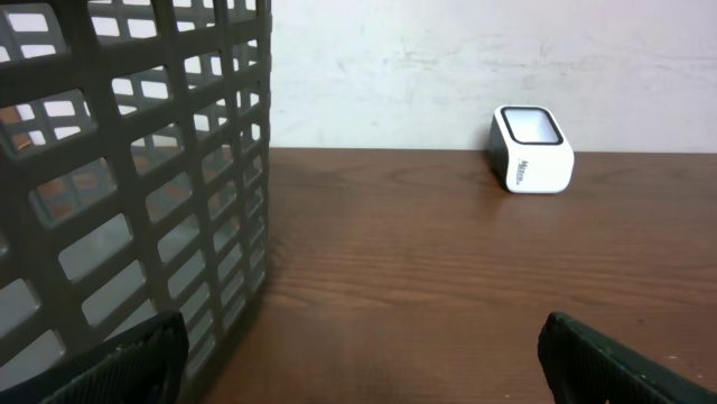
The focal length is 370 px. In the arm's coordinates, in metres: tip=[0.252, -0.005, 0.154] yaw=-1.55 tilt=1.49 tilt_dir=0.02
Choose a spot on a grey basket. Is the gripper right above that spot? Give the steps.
Grey basket: at (98, 111)
Spot straight below the gripper: below the picture
Gap right in the picture ≈ -0.083 m
Gap up in the picture ≈ 0.048 m
Picture right, in the arm's axes = (cos(yaw), sin(yaw)) = (cos(-1.55), sin(-1.55)) = (0.021, -1.000)
Picture up, in the arm's axes = (-sin(yaw), cos(yaw)) = (1.000, 0.021)
Move = gap right × picture right + gap up × picture up = -0.083 × (0.021, -1.000) + 0.048 × (1.000, 0.021) = (0.046, 0.084) m
New position = tip + move = (0.252, -0.005) + (0.046, 0.084) = (0.298, 0.079) m
Length of the move = √(0.046² + 0.084²) = 0.096 m
Lined up (within 0.02 m)? 0.096 ≥ 0.02, so no
